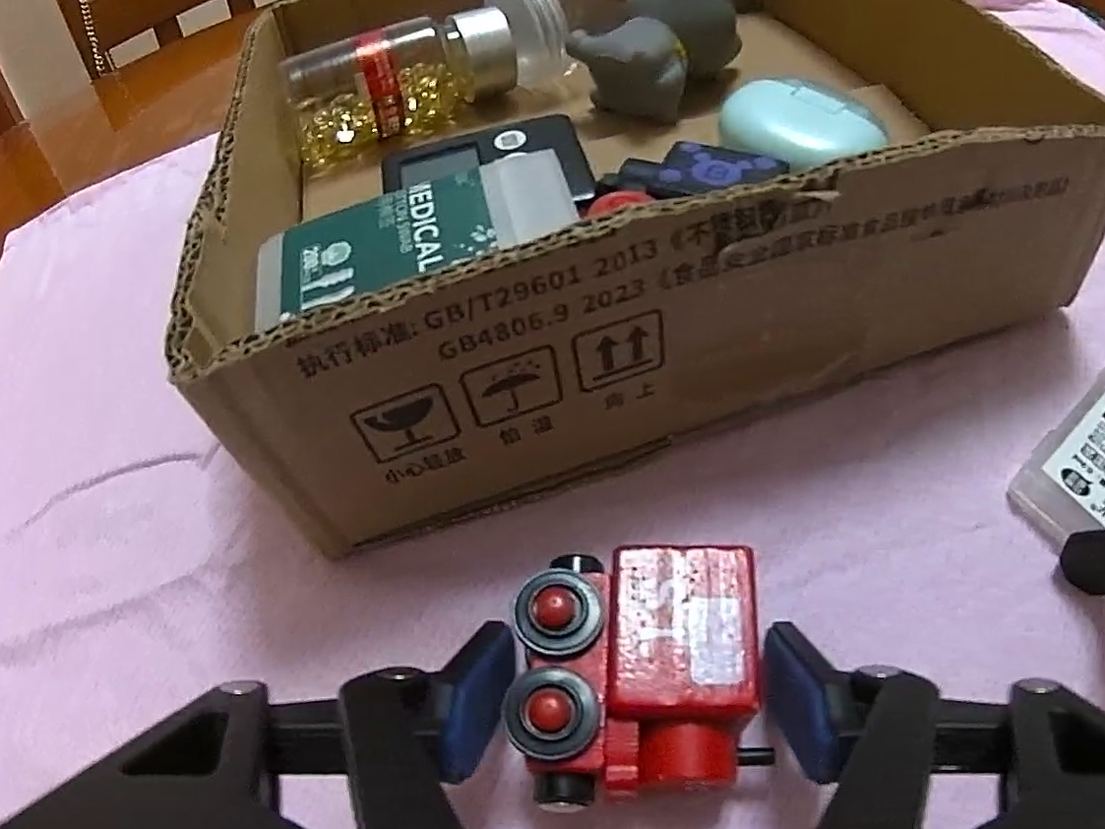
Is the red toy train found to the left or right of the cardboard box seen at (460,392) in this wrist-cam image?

right

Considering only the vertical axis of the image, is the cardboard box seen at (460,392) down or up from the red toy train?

up

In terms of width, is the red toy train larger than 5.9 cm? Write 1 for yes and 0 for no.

0

